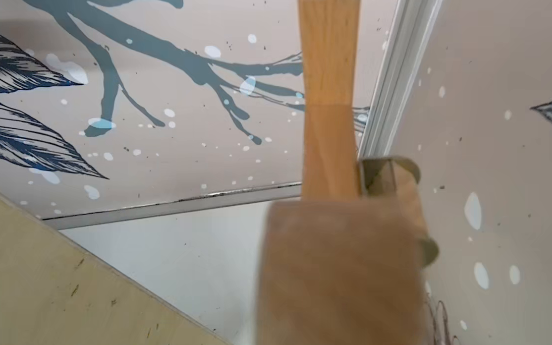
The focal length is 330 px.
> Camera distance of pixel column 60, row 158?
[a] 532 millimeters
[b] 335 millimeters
[a] 532 millimeters
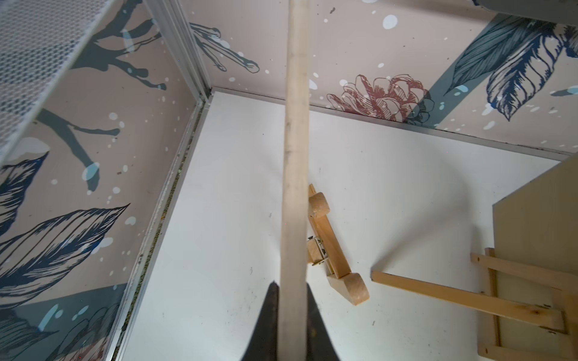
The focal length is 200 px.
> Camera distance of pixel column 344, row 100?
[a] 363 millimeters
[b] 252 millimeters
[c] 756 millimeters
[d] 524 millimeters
[d] 524 millimeters
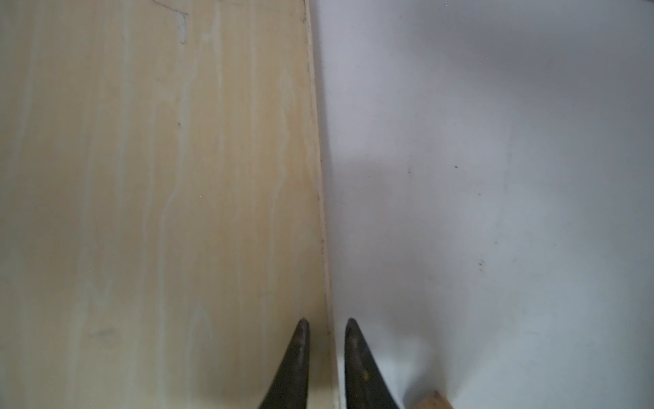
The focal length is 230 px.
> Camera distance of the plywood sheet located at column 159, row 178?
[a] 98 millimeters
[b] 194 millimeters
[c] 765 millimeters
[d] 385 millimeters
[a] 98 millimeters
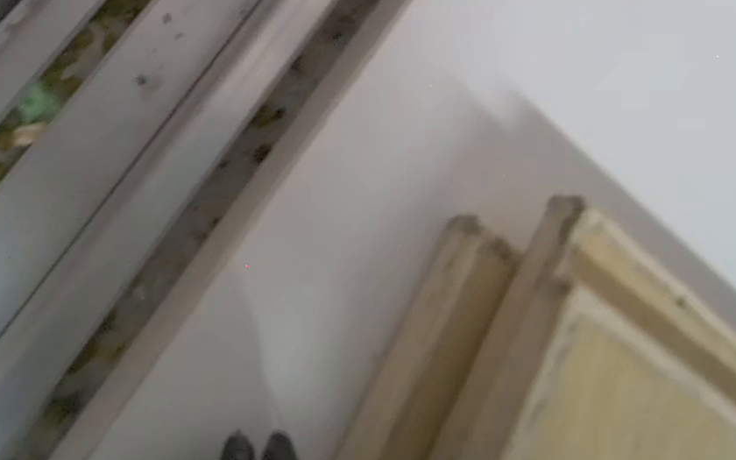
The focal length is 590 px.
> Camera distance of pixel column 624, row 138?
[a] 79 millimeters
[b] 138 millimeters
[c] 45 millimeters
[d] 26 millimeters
[b] 138 millimeters
